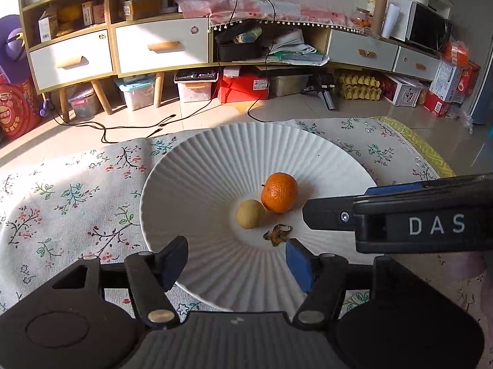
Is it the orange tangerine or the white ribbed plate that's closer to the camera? the orange tangerine
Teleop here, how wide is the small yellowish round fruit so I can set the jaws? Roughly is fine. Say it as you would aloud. one inch
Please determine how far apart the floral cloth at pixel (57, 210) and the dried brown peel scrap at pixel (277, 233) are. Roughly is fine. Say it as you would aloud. nine inches
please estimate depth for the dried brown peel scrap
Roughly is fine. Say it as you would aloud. nine inches
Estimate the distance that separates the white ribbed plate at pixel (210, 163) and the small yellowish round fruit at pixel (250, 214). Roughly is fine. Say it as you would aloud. three inches
